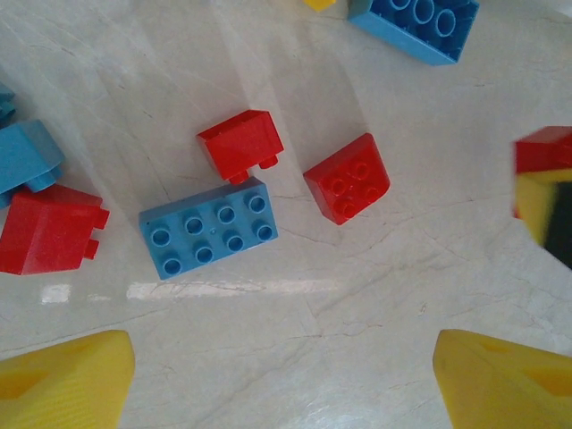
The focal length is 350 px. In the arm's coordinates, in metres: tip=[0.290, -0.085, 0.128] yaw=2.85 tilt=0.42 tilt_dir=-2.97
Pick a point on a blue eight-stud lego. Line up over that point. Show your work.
Blue eight-stud lego: pixel (209, 227)
Where the gripper would land: (213, 241)
Offset right in the picture: about -0.001 m
Offset up in the picture: about 0.007 m
Picture right, in the arm's axes = (cos(yaw), sin(yaw)) = (cos(2.85), sin(2.85)) = (-0.958, 0.287)
Picture up, in the arm's axes = (-sin(yaw), cos(yaw)) = (-0.287, -0.958)
Move = offset right * picture right + offset up * picture up = -0.001 * (-0.958, 0.287) + 0.007 * (-0.287, -0.958) = (-0.001, -0.007) m
Target = tip + move = (0.290, -0.085) + (-0.001, -0.007) = (0.289, -0.092) m
Distance to move = sqrt((-0.001)^2 + (-0.007)^2) = 0.007 m
Lined up to begin with (within 0.02 m)? 0.007 < 0.02, so yes
